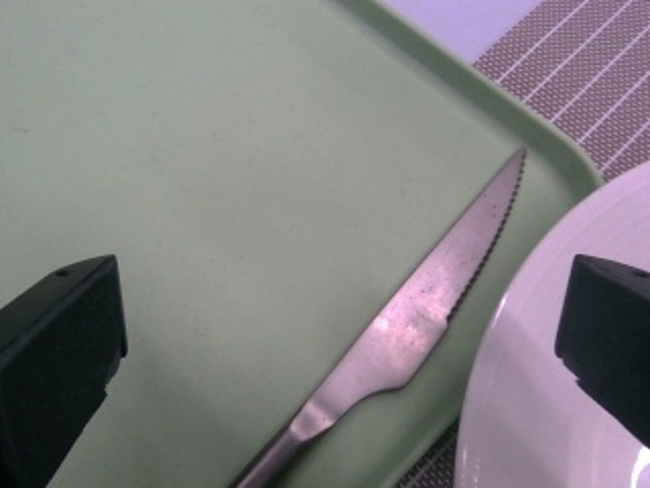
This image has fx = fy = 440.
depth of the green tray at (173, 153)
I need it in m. about 0.173 m
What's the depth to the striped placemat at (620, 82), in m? about 0.179 m
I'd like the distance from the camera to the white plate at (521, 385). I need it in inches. about 4.6 in
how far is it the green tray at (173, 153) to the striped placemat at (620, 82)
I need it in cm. about 17.8 cm
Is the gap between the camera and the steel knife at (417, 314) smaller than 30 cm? yes
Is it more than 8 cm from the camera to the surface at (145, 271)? yes
